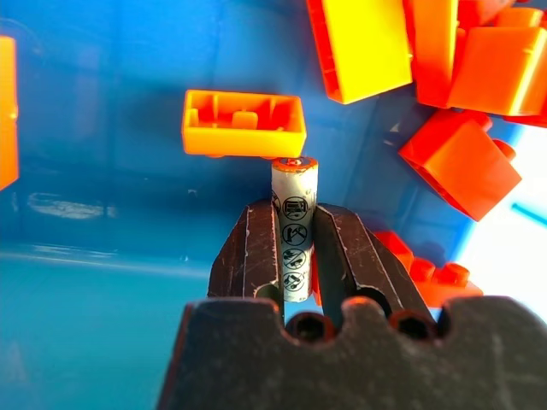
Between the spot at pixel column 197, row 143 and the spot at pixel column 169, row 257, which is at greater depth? The spot at pixel column 169, row 257.
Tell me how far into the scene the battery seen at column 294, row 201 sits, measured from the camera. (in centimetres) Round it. 10 centimetres.
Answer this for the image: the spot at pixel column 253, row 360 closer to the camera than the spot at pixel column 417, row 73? Yes.
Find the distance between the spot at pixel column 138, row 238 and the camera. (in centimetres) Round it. 11 centimetres.
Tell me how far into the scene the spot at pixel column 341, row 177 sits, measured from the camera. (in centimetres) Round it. 11 centimetres.
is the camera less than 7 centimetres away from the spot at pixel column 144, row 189 No.
